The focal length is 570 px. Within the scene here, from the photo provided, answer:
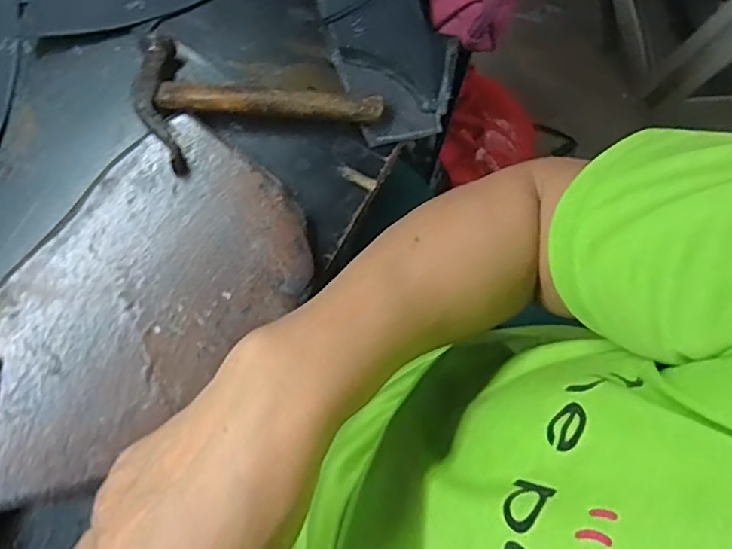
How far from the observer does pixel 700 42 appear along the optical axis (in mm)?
1156

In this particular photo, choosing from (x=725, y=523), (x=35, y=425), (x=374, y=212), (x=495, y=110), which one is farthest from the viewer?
(x=495, y=110)

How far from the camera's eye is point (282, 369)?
235mm

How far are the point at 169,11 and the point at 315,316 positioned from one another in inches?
12.79

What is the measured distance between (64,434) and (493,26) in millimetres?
426

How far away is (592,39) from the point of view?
51.01 inches

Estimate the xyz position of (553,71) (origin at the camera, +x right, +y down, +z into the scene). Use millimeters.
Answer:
(437, -484, 1314)

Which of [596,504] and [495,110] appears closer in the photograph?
[596,504]

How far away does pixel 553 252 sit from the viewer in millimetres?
288

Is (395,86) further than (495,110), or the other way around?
(495,110)

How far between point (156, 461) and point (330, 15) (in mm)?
335

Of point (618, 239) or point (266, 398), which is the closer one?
point (266, 398)

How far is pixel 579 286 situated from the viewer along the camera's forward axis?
0.911 feet

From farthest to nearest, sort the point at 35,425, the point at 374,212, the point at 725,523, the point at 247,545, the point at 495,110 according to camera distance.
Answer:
1. the point at 495,110
2. the point at 374,212
3. the point at 35,425
4. the point at 247,545
5. the point at 725,523

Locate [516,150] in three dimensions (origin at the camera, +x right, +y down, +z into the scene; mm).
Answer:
(272, -234, 1042)

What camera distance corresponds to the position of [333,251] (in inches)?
16.51

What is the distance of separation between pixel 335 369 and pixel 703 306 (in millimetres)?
138

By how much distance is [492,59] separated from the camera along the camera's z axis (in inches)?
51.14

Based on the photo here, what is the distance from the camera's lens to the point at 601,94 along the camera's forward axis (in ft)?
4.209

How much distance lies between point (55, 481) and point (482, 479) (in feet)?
0.864

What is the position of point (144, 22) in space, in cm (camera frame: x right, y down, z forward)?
(-18.2, -20.6, 42.6)

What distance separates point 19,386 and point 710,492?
372mm

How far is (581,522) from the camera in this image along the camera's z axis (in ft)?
0.729
